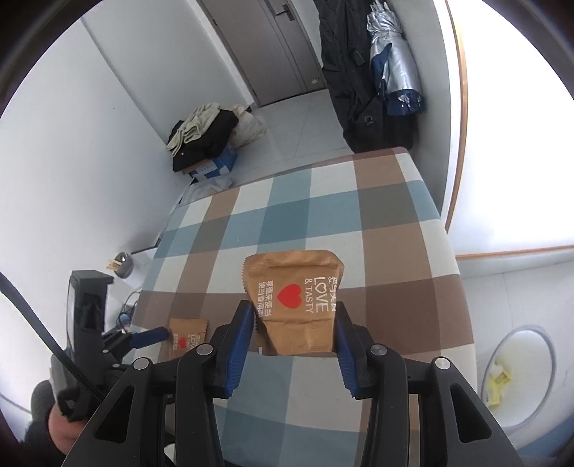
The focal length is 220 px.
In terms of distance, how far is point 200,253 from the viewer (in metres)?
0.308

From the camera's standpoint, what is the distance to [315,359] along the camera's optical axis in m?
0.172

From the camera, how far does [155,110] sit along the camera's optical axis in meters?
1.039

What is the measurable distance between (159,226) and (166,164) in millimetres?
407

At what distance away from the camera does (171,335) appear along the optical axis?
235 millimetres

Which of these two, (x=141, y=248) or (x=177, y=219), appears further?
(x=141, y=248)

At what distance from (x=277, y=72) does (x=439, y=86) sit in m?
2.375

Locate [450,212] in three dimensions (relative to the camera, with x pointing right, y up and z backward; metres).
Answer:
(0.291, 0.069, -0.328)

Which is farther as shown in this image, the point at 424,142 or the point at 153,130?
the point at 153,130

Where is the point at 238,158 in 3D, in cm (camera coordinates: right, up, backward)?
(-38.5, 65.1, -146.3)

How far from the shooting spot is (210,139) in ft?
3.515

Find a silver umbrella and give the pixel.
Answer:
(394, 64)

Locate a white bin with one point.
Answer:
(517, 374)

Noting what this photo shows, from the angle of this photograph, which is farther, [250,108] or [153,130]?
[250,108]

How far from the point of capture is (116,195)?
2.808ft

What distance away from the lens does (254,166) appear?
130.0 cm

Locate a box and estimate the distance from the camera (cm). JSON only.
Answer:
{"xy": [222, 163], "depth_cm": 132.0}

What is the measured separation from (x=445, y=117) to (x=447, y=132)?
0.022 m

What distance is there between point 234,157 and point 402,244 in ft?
4.894

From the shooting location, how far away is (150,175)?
41.57 inches
